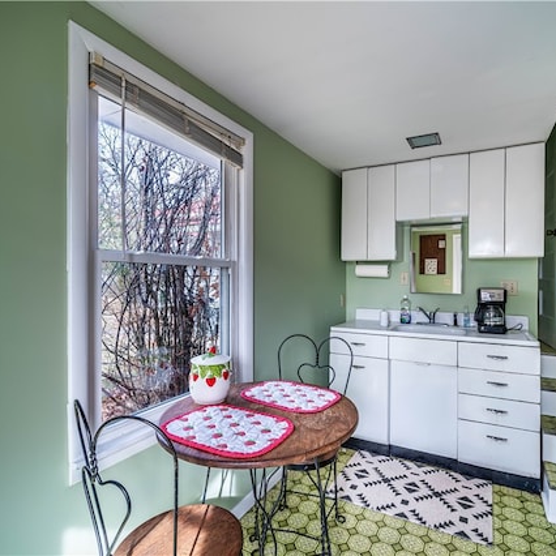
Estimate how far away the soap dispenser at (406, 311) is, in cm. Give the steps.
Opposite edges: (405, 295), (405, 324)
Real size ≈ 27.2 cm
Size in pixels = 324 - 295 = 29 px
Focal length ≈ 330 px
Distance = focal length × real size / size in pixels = 330 × 27.2 / 29 = 309.5 cm
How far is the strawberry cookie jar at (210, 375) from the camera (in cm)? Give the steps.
Opposite edges: (209, 351), (209, 405)
Real size ≈ 23.8 cm
Size in pixels = 405 - 351 = 54 px
Distance = focal length × real size / size in pixels = 330 × 23.8 / 54 = 145.4 cm
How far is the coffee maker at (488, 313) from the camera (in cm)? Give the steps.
Opposite edges: (491, 287), (491, 333)
Real size ≈ 37.2 cm
Size in pixels = 333 - 287 = 46 px
Distance = focal length × real size / size in pixels = 330 × 37.2 / 46 = 266.9 cm
